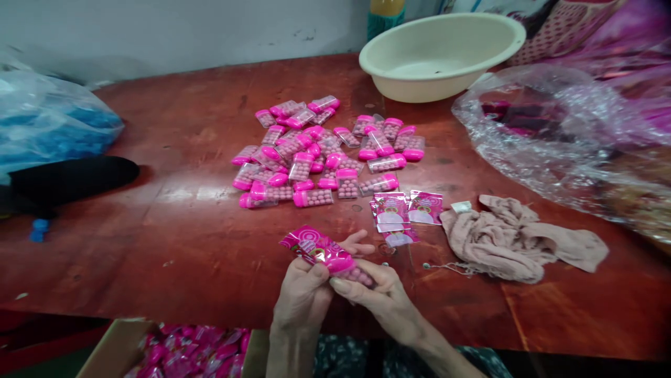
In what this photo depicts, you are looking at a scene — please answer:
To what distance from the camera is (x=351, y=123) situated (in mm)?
393

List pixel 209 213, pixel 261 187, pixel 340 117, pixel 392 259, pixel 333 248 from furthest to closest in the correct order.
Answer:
pixel 340 117
pixel 209 213
pixel 261 187
pixel 392 259
pixel 333 248

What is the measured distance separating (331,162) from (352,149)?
0.276 feet

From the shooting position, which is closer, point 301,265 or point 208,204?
point 301,265

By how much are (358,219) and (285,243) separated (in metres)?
0.140

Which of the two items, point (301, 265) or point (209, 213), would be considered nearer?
point (301, 265)

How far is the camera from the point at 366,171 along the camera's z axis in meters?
0.322

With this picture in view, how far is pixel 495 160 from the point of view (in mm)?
294

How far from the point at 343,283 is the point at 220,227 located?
26.0 cm

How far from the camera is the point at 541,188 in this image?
0.272 meters

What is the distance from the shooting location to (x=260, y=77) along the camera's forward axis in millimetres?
526

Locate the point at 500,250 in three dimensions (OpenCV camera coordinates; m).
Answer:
(0.209, 0.108, 0.213)

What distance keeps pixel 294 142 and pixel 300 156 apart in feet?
0.134

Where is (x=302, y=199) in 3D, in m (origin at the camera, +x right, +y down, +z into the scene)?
(-0.065, 0.027, 0.290)

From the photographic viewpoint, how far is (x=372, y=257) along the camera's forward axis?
0.832 ft

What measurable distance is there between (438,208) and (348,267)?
0.199 metres

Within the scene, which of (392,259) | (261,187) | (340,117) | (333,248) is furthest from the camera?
(340,117)

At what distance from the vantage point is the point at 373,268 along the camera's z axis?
18.6 cm

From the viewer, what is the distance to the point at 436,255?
247 millimetres

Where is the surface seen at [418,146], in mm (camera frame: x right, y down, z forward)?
(159, -111, 332)

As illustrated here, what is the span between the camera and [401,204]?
28.3cm

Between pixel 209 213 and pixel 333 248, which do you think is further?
pixel 209 213

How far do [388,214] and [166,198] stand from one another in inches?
17.99
